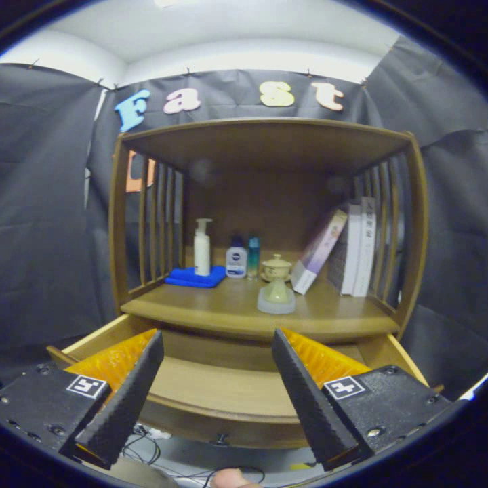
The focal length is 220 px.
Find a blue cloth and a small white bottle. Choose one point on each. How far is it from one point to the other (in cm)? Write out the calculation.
Blue cloth: pixel (184, 278), depth ≈ 57.2 cm
Small white bottle: pixel (202, 239), depth ≈ 62.3 cm
Offset across the image ≈ 12.9 cm
Depth offset = 62.3 - 57.2 = 5.1 cm
Straight-line distance = sqrt(offset across the image^2 + depth offset^2) = sqrt(12.9^2 + 5.1^2) = 13.9 cm
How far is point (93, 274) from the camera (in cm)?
112.2
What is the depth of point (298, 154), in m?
0.44
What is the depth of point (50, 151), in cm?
81.0
